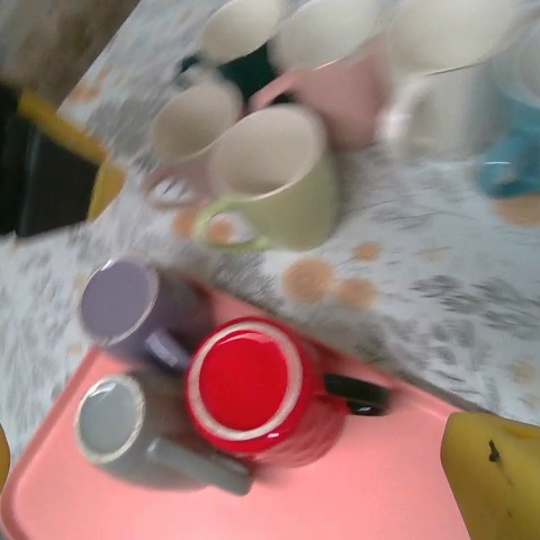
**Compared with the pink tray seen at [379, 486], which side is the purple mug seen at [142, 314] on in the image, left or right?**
left

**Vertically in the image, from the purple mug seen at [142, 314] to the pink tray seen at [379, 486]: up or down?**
down

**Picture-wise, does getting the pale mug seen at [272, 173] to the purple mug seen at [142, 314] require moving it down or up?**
down

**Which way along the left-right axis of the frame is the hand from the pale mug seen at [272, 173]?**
left

